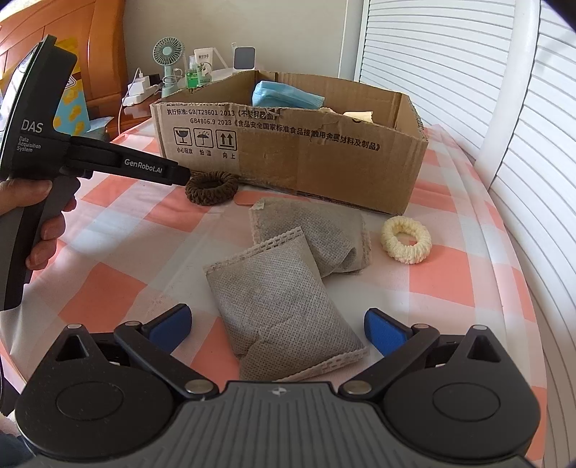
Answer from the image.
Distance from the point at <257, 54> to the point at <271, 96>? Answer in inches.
29.4 in.
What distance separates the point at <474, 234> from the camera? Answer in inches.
8.1 in.
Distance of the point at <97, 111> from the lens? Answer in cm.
65.9 cm.
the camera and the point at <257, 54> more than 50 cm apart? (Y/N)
Y.
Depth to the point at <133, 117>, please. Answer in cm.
58.3 cm.
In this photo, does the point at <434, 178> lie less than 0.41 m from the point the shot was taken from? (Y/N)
Y.
